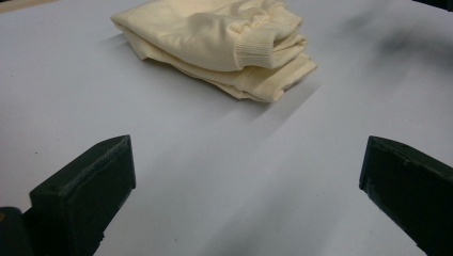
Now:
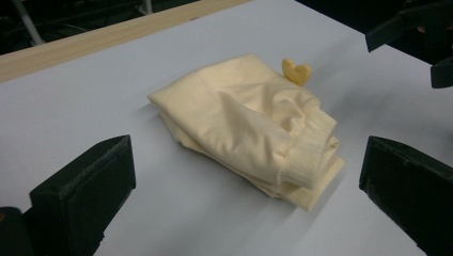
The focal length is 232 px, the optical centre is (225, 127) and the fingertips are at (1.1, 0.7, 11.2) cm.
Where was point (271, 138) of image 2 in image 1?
[226, 18]
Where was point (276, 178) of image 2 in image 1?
[233, 57]
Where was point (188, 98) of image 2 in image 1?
[150, 13]
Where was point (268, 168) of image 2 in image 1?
[223, 44]
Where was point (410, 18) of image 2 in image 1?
out of view
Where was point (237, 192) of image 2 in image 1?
[204, 99]
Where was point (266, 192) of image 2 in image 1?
[232, 94]
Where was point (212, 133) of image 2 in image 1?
[171, 35]
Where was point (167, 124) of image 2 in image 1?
[131, 43]
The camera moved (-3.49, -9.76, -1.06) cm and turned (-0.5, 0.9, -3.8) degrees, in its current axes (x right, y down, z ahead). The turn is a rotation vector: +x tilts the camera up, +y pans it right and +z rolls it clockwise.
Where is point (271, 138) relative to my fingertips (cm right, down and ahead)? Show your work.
Same point in image 1: (226, 18)
Lens distortion: small
With the camera's turn undone = (226, 18) rotated by (0.5, -0.9, 3.8) degrees = (230, 16)
Shift in y = 16 - 138 = -122 px
Pixels from centre = 16 - 127 = -111 px
Depth = (focal length × move down - pixels from centre × move ahead) / shift = (232 × (-9.76) - (-111) × (-1.06)) / (-122) = (-2264.32 - 117.66) / (-122) = -2381.98 / (-122) = 19.5 cm
Right of the camera = (x - centre x) × depth / focal length = (271 - 225) × 19.5 / 232 = 3.9 cm
Down from the camera = (y - centre y) × depth / focal length = (138 - 127) × 19.5 / 232 = 0.9 cm
Offset = (right, down, depth) - fingertips = (3.9, 0.9, 19.5) - (1.1, 0.7, 11.2) = (2.8, 0.2, 8.3) cm
If I closed now, would that point be between the fingertips? no
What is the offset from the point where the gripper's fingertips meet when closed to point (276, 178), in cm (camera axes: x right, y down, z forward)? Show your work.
Same point in image 1: (233, 57)
Lens distortion: small
With the camera's turn undone = (233, 57) rotated by (0.5, -0.9, 3.8) degrees = (234, 55)
Shift in y = 55 - 178 = -123 px
Pixels from centre = 55 - 127 = -72 px
Depth = (focal length × move down - pixels from centre × move ahead) / shift = (232 × (-9.76) - (-72) × (-1.06)) / (-123) = (-2264.32 - 76.32) / (-123) = -2340.64 / (-123) = 19.0 cm
Right of the camera = (x - centre x) × depth / focal length = (276 - 225) × 19.0 / 232 = 4.2 cm
Down from the camera = (y - centre y) × depth / focal length = (178 - 127) × 19.0 / 232 = 4.2 cm
Offset = (right, down, depth) - fingertips = (4.2, 4.2, 19.0) - (1.1, 0.7, 11.2) = (3.1, 3.5, 7.8) cm
If I closed now, would that point be between the fingertips? no
